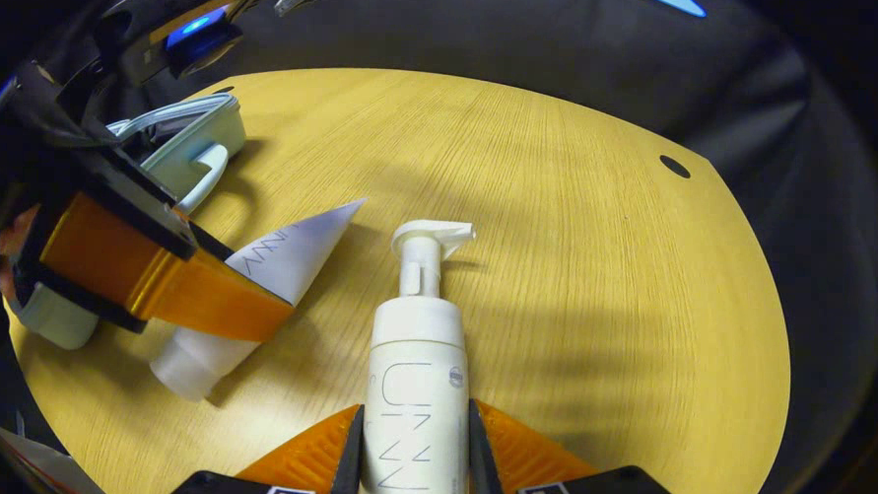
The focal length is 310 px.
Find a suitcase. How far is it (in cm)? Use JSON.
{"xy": [190, 136], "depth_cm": 19.3}
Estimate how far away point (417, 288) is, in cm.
15.2
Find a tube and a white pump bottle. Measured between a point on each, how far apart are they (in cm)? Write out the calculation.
Tube: pixel (289, 254), depth ≈ 16.1 cm
White pump bottle: pixel (417, 388), depth ≈ 11.7 cm
Difference across the image ≈ 9.4 cm
Depth difference = 16.1 − 11.7 = 4.4 cm
Distance = √(difference across the image² + depth difference²) = √(9.4² + 4.4²) = 10.4 cm
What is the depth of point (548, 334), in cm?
17.1
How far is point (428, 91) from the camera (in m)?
0.408
